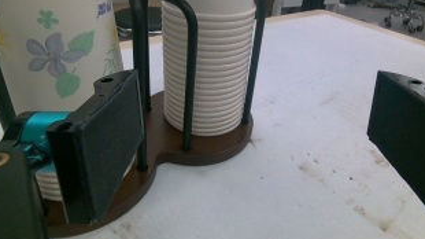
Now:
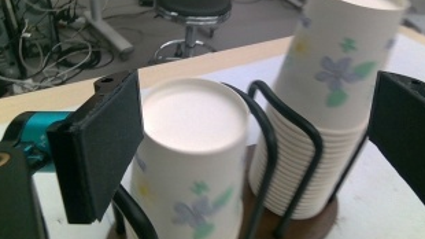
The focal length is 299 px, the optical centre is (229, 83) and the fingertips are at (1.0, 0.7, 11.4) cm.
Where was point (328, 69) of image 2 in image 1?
out of view
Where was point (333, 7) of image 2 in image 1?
out of view
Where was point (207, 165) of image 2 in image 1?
out of view
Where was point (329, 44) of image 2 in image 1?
out of view
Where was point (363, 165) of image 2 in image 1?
[286, 102]
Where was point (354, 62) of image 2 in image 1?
out of view
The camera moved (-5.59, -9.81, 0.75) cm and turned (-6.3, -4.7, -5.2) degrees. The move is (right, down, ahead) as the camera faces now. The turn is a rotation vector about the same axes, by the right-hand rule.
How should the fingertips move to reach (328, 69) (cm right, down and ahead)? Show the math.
Match in image 1: out of view, so can't triangulate
Depth by eye ≈ 17.1 cm
Right of the camera = (x − centre x) × depth ÷ focal length = (328 − 229) × 17.1 ÷ 299 = 5.7 cm
Down from the camera = (y − centre y) × depth ÷ focal length = (69 − 83) × 17.1 ÷ 299 = -0.8 cm
From the fingertips = (right, down, depth) − fingertips = (5.7, -0.8, 17.1) − (1.0, 0.7, 11.4) = (4.7, -1.5, 5.7) cm
Would closing now pinch that exact spot? no
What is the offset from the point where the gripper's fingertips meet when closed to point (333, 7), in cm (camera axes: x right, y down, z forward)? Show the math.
Match in image 1: out of view, so can't triangulate
Depth by eye ≈ 15.8 cm
Right of the camera = (x − centre x) × depth ÷ focal length = (333 − 229) × 15.8 ÷ 299 = 5.5 cm
Down from the camera = (y − centre y) × depth ÷ focal length = (7 − 83) × 15.8 ÷ 299 = -4.0 cm
From the fingertips = (right, down, depth) − fingertips = (5.5, -4.0, 15.8) − (1.0, 0.7, 11.4) = (4.5, -4.7, 4.4) cm
Would closing now pinch that exact spot? no
